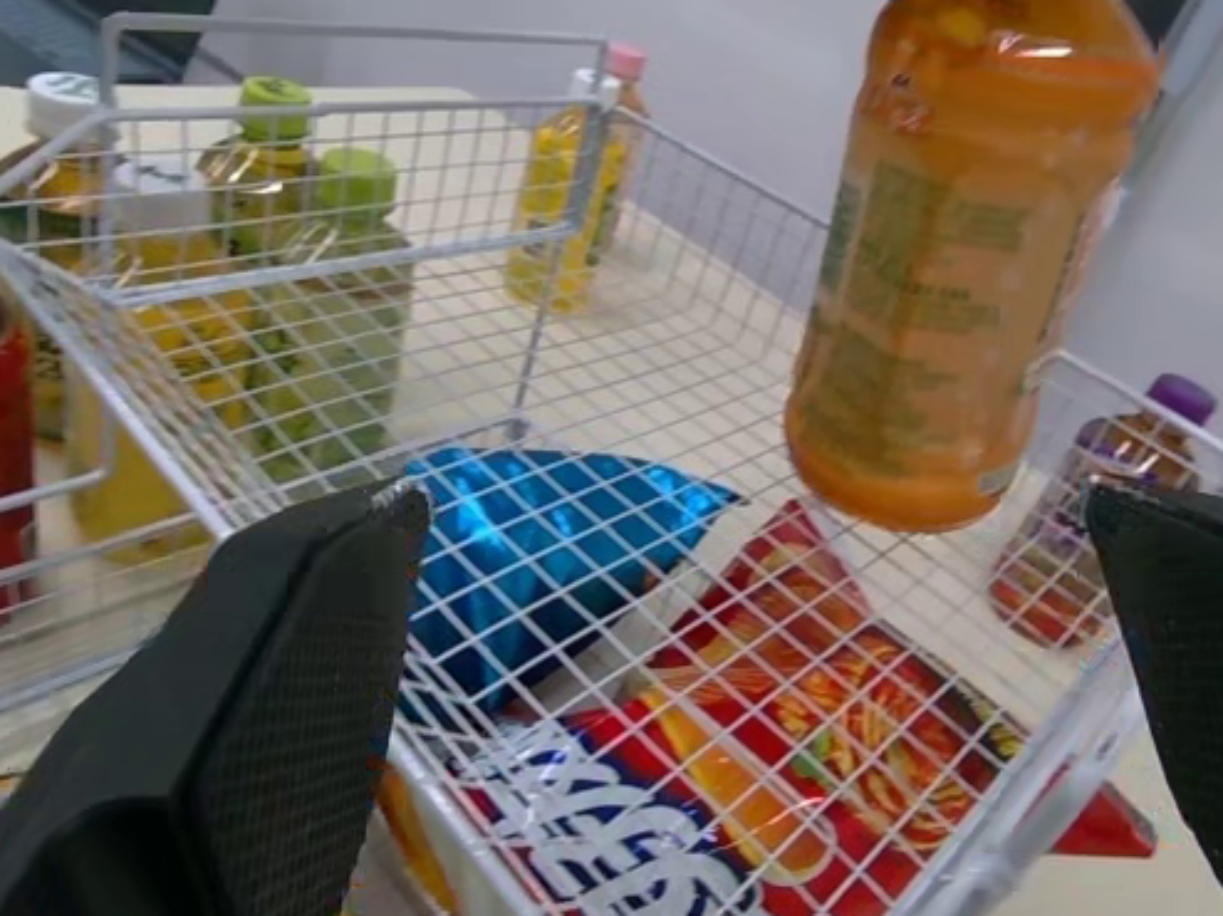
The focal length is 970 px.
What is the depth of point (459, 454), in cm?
32.1
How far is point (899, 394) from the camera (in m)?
0.215
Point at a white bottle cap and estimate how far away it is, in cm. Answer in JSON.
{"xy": [164, 196], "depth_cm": 31.8}
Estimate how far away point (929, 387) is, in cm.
21.2
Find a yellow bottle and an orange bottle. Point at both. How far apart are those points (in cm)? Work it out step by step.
Yellow bottle: at (201, 337), depth ~ 32.8 cm
Orange bottle: at (1011, 80), depth ~ 17.3 cm
Difference across the image ~ 22.7 cm
Depth difference = 32.8 - 17.3 = 15.5 cm
Total distance = sqrt(difference across the image**2 + depth difference**2) = sqrt(22.7**2 + 15.5**2) = 27.5 cm
